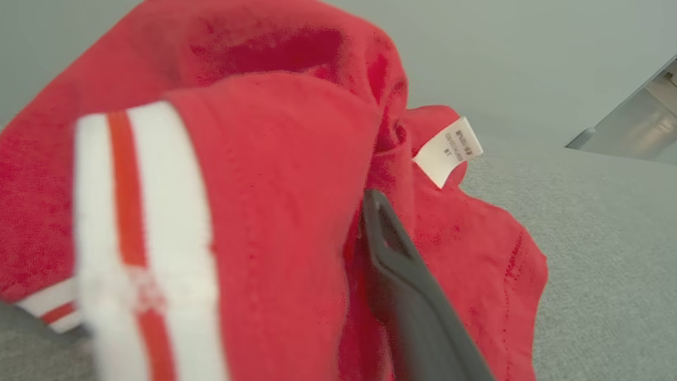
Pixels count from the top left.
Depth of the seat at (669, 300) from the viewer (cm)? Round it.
Around 27 cm

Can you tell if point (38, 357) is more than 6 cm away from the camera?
Yes

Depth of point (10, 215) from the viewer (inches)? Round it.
Around 4 in

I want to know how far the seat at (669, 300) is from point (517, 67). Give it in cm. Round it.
Around 53 cm

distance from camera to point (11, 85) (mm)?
Around 418 mm

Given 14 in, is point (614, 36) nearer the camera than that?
No

